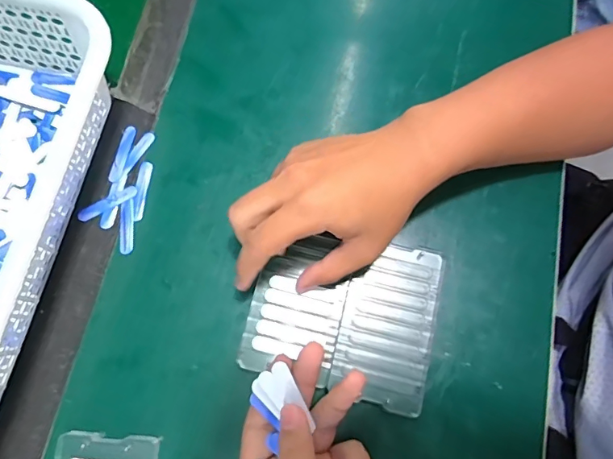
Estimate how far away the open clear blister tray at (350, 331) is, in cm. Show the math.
Endpoints: (253, 292), (432, 337)
True size ≈ 13.8 cm
Size in pixels = √((432 − 253)² + (337 − 292)²) = 185 px
Focal length ≈ 460 px
Depth = focal length × true size / size in pixels = 460 × 13.8 / 185 = 34.3 cm
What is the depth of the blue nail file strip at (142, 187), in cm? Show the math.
Endpoints: (147, 161), (134, 221)
True size ≈ 5.0 cm
Size in pixels = √((147 − 134)² + (221 − 161)²) = 61 px
Depth = focal length × true size / size in pixels = 460 × 5.0 / 61 = 37.7 cm
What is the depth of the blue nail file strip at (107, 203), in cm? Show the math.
Endpoints: (77, 216), (137, 190)
True size ≈ 5.2 cm
Size in pixels = √((137 − 77)² + (216 − 190)²) = 65 px
Depth = focal length × true size / size in pixels = 460 × 5.2 / 65 = 36.8 cm
